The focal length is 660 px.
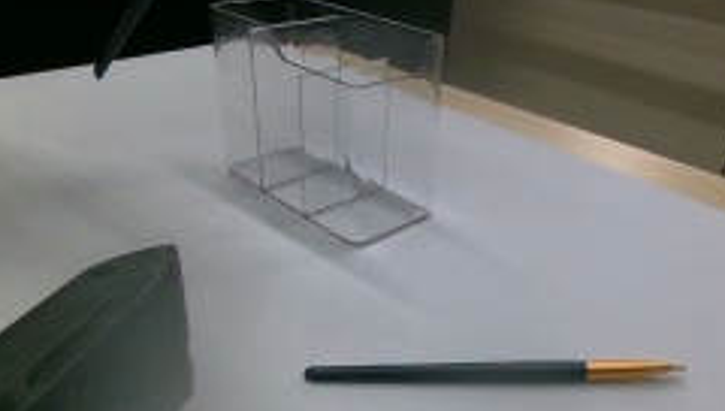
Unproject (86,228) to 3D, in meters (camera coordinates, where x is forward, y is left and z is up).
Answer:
(0.358, 0.142, -0.012)

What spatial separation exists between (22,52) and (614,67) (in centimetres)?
122.6

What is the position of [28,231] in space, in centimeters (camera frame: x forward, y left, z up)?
(35.6, 16.9, -1.4)

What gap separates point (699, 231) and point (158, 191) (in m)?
0.312

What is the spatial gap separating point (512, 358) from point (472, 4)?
5.285 feet

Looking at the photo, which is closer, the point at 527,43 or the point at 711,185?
the point at 711,185

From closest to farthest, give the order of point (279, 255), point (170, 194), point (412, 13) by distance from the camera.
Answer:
point (279, 255) → point (170, 194) → point (412, 13)

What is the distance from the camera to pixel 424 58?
32.7 centimetres

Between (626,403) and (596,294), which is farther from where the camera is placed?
(596,294)

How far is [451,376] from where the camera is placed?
0.821ft

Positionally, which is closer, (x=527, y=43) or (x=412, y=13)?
(x=412, y=13)

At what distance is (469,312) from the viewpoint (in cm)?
29.2

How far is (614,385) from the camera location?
24.8cm

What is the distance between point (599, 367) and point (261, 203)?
21.2 centimetres

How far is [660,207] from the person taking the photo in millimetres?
378

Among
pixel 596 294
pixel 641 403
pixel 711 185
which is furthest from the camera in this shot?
pixel 711 185

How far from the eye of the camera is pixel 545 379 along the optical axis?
0.248 metres

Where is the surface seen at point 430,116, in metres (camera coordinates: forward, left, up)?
(0.339, -0.036, 0.046)

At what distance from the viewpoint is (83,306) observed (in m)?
0.072

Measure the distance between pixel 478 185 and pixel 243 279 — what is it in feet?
0.536

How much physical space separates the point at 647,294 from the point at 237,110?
24.2cm

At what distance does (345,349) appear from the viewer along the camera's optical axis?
27.1 centimetres

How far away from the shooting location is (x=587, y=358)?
0.263 metres
